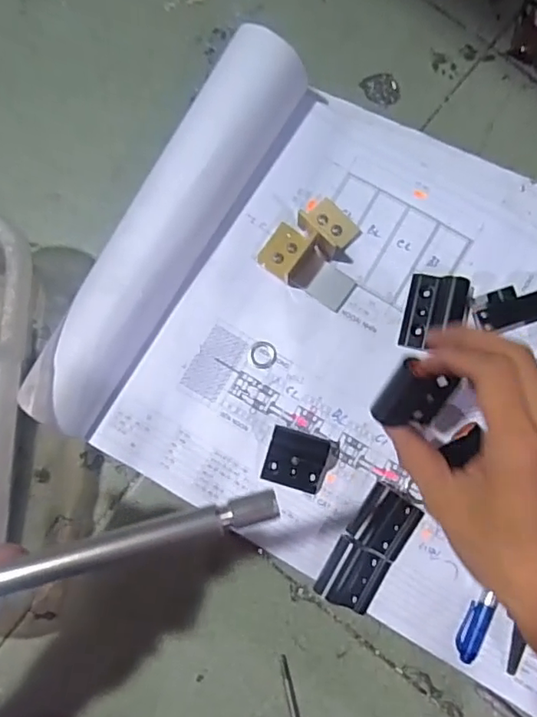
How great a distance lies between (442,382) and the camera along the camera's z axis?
0.321 metres

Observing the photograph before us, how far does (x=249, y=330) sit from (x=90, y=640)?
9.51 inches

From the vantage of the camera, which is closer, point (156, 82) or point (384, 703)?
point (384, 703)

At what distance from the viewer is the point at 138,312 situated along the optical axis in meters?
0.379

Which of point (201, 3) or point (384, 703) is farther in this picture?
point (201, 3)

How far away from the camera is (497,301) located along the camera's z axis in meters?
0.394

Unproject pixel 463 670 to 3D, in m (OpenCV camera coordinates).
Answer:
(0.131, 0.210, 0.383)

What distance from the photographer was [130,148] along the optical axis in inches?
16.68

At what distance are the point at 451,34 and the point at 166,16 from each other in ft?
0.700

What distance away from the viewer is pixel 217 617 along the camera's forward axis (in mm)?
394

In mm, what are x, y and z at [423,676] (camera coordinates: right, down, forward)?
(105, 216, 387)

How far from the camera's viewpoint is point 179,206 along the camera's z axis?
0.369 metres

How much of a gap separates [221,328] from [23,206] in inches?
6.84

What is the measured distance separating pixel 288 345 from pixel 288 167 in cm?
12.7

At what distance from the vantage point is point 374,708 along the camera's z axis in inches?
15.22

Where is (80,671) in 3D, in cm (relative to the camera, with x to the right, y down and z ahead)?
(-13.0, 21.5, 39.2)

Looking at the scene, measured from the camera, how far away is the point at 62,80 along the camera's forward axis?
428 millimetres

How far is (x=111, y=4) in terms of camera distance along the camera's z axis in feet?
1.409

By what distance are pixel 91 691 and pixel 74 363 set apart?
227mm

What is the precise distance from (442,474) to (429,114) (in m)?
0.268
